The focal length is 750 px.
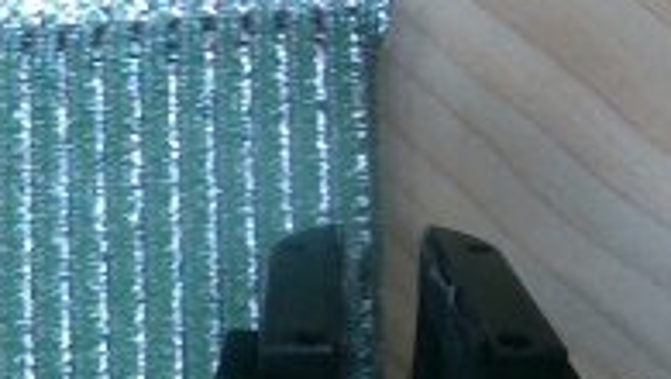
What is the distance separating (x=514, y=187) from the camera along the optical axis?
13.9cm

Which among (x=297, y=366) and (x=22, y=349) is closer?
(x=297, y=366)

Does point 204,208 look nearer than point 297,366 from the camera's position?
No

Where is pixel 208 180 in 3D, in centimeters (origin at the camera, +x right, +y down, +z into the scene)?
(-2.2, -0.1, 13.1)

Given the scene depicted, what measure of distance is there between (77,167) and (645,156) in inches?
4.02

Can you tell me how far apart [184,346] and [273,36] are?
0.184 ft

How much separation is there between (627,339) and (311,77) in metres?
0.073

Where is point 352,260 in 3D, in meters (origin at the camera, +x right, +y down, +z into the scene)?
(0.003, 0.011, 0.120)

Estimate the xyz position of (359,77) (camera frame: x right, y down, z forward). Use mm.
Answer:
(4, -19, 134)

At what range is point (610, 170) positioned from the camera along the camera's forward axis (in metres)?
0.140

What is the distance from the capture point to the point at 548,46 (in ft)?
0.471

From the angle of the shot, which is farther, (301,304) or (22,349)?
(22,349)

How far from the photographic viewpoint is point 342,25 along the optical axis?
134 millimetres

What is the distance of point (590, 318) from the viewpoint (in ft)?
0.443

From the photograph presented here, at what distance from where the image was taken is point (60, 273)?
0.126m

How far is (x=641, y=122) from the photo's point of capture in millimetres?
141

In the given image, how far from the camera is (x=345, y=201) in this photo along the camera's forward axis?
0.126 meters

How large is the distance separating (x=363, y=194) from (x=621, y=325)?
52 millimetres

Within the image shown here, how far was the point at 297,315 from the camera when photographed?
8.1 cm

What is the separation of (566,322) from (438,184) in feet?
0.111
